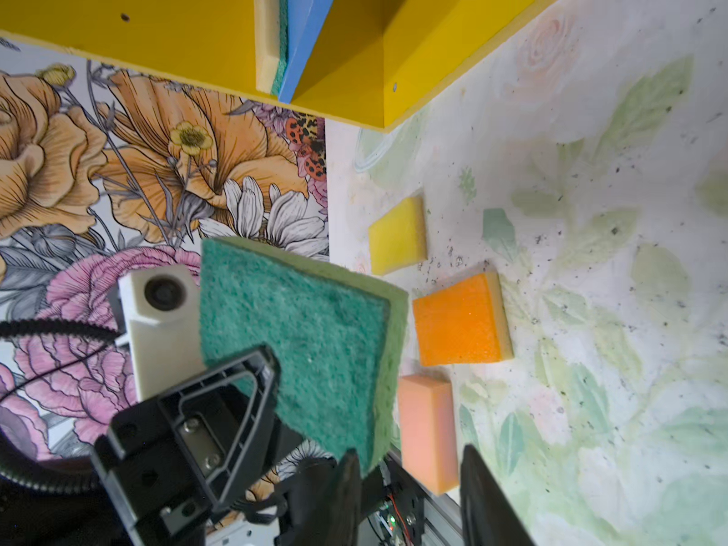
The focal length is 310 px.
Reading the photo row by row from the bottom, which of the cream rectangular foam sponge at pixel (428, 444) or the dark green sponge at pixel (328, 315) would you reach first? The cream rectangular foam sponge
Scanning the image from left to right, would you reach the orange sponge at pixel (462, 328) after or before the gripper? After
